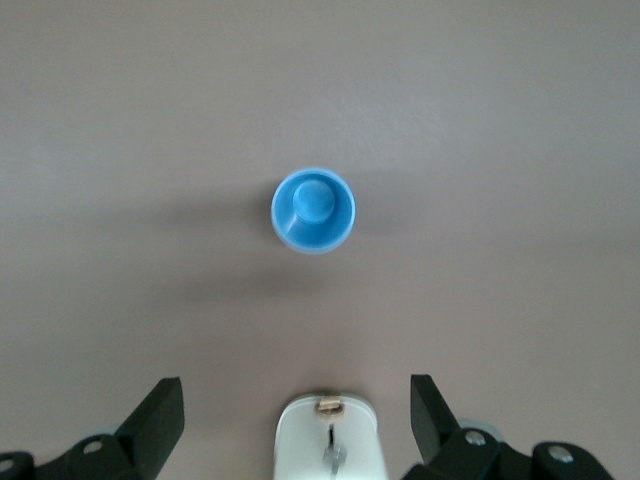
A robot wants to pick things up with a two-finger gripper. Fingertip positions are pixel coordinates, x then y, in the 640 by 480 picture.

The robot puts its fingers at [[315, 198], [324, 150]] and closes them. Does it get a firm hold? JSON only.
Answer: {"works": true}

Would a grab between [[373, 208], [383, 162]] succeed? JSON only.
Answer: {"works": false, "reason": "misses"}

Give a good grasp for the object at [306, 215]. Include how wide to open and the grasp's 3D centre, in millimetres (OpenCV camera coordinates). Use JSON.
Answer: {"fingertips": [[287, 246], [297, 164]], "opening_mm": 90, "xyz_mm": [-32, -38, 419]}

